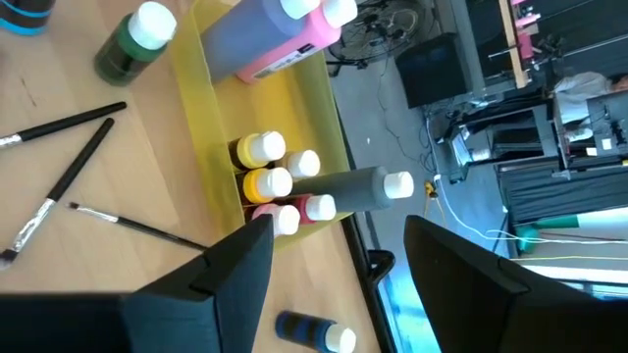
<question>What is the depth value of the yellow paint bottle at pixel (258, 148)? No need to be exact.</question>
<answer>29 cm.</answer>
<question>What is the depth value of the translucent yellow tray at pixel (234, 109)? No need to be exact.</question>
<answer>39 cm.</answer>
<question>What is the depth value of the dark blue small bottle at pixel (315, 332)? No need to be exact.</question>
<answer>35 cm.</answer>
<question>Before grasping the dark blue small bottle at pixel (315, 332), what lateral and vertical alignment move is needed? No need to be exact.</question>
<answer>Left by 1 cm / down by 23 cm.</answer>
<question>What's the lateral misalignment of the translucent yellow tray at pixel (234, 109) relative to the jaws? No need to be exact.</question>
<answer>Left by 11 cm.</answer>
